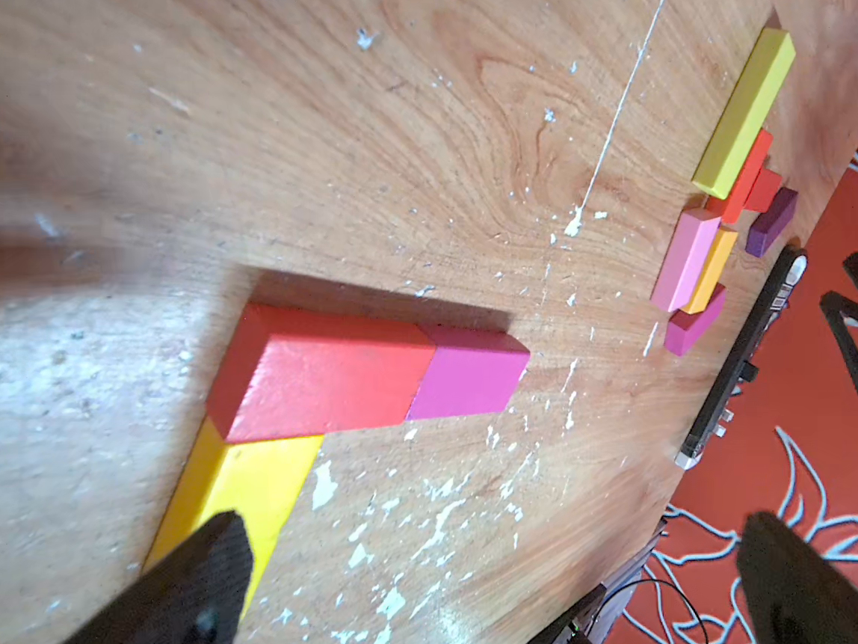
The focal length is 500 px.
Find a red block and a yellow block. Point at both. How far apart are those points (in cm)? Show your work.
Red block: pixel (315, 373), depth ≈ 13.5 cm
Yellow block: pixel (774, 52), depth ≈ 27.8 cm
Offset in the image plane ≈ 24.4 cm
Depth offset = 27.8 - 13.5 = 14.3 cm
Distance = sqrt(offset in the image plane^2 + depth offset^2) = sqrt(24.4^2 + 14.3^2) = 28.3 cm
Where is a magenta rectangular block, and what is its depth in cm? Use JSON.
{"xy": [699, 224], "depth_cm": 30.0}
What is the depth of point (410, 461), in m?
0.210
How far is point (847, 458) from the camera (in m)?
0.648
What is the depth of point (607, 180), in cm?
23.0
